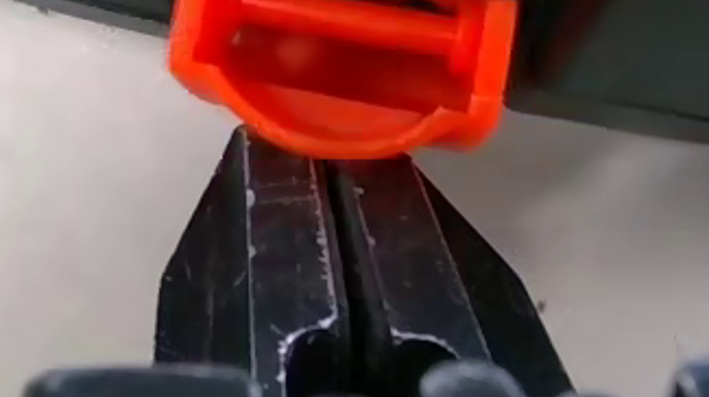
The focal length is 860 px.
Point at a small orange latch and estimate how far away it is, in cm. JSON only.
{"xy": [337, 35], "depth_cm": 7.4}
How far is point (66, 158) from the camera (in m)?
0.12
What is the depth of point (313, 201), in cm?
7.4
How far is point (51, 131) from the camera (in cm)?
12.1
